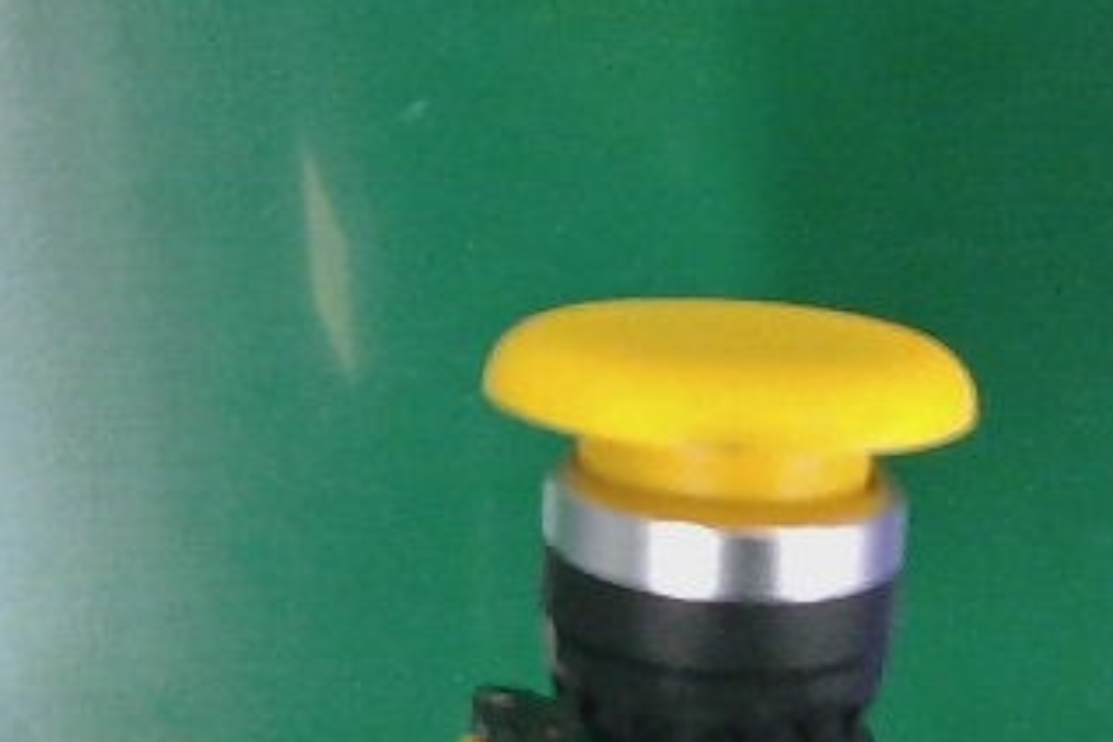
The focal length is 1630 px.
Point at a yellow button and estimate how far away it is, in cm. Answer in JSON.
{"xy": [722, 400], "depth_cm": 14.1}
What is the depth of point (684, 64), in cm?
23.7
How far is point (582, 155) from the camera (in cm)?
24.0
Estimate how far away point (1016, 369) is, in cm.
24.6
